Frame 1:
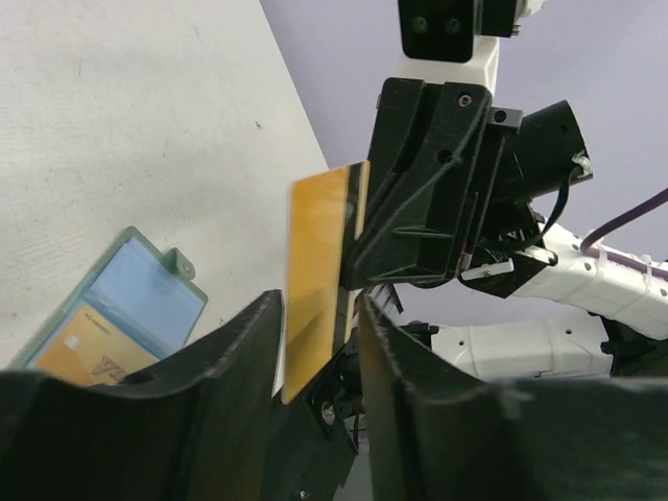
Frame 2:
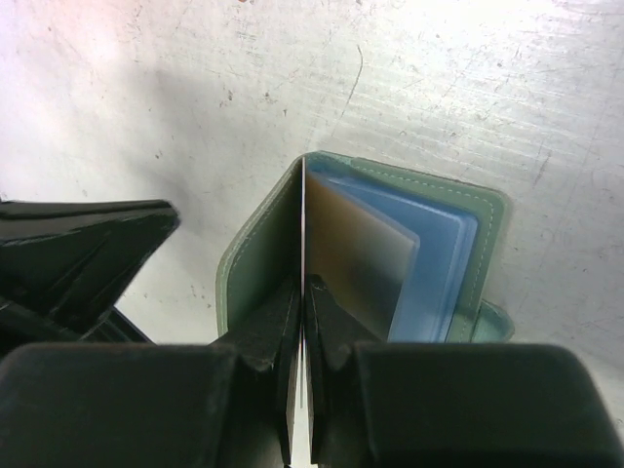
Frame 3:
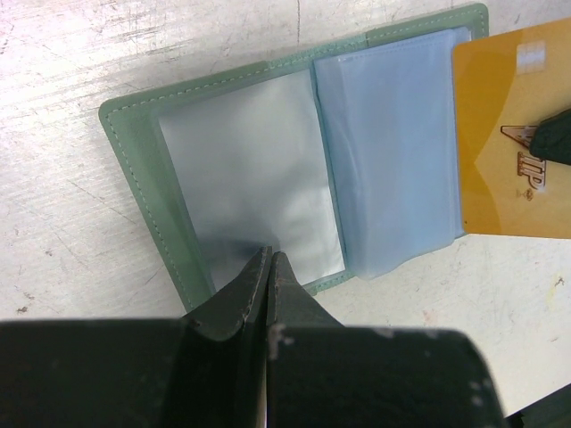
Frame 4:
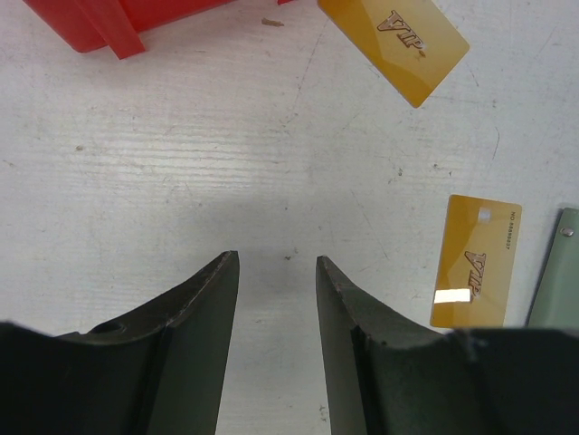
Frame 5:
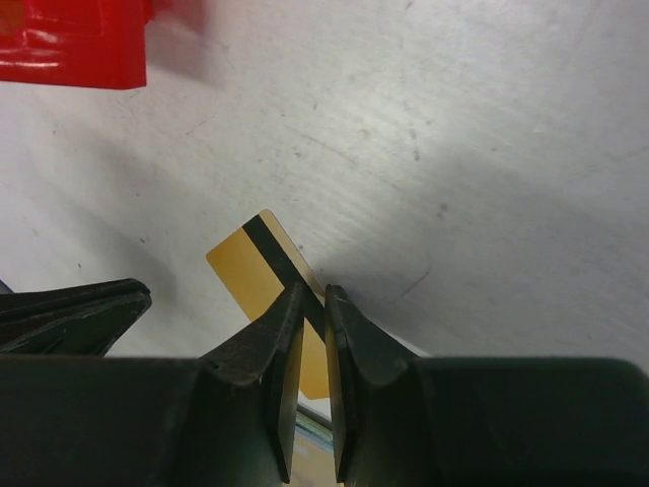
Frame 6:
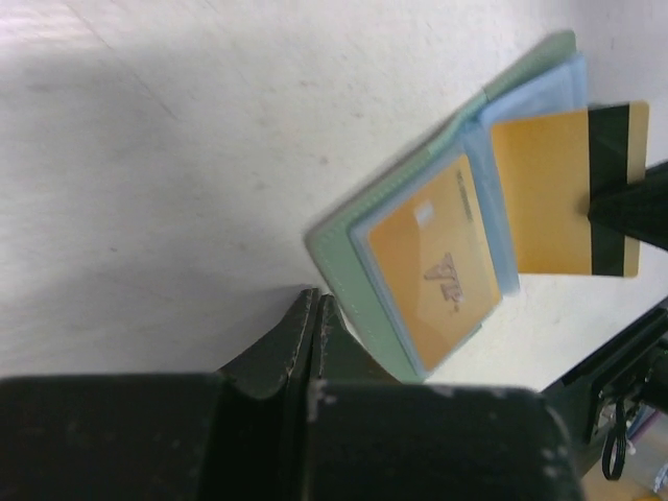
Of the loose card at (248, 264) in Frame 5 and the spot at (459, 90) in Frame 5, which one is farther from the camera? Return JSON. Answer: {"estimate": "loose card at (248, 264) in Frame 5"}
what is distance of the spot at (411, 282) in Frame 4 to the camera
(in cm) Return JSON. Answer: {"estimate_cm": 22.1}
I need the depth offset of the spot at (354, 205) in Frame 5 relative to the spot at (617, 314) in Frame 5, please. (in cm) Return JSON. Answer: {"estimate_cm": 2.8}
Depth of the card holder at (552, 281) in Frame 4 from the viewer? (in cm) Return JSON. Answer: {"estimate_cm": 22.9}
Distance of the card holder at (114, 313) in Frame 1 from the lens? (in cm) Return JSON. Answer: {"estimate_cm": 32.2}
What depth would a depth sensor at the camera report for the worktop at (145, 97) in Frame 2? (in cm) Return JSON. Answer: {"estimate_cm": 22.1}
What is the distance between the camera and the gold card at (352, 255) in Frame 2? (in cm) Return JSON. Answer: {"estimate_cm": 14.3}
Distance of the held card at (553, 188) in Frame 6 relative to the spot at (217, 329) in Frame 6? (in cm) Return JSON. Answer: {"estimate_cm": 14.9}
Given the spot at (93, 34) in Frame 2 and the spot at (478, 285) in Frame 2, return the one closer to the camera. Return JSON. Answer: {"estimate": "spot at (478, 285) in Frame 2"}
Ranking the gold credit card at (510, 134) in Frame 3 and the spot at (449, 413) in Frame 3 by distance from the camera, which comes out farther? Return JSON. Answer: {"estimate": "gold credit card at (510, 134) in Frame 3"}
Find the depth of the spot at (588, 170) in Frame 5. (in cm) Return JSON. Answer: {"estimate_cm": 8.9}
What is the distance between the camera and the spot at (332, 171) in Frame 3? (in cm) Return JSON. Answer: {"estimate_cm": 14.8}
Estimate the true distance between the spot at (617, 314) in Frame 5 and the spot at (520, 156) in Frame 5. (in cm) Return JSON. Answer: {"estimate_cm": 4.7}
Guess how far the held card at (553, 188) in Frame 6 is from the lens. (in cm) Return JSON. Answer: {"estimate_cm": 17.5}
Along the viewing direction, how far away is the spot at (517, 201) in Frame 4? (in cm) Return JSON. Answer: {"estimate_cm": 23.0}
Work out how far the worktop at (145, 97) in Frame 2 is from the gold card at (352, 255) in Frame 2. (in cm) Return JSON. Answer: {"estimate_cm": 16.2}
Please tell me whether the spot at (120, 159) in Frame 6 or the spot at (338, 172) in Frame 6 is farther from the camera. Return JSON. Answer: {"estimate": "spot at (338, 172) in Frame 6"}
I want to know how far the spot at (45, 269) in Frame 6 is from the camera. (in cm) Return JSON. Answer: {"estimate_cm": 10.3}
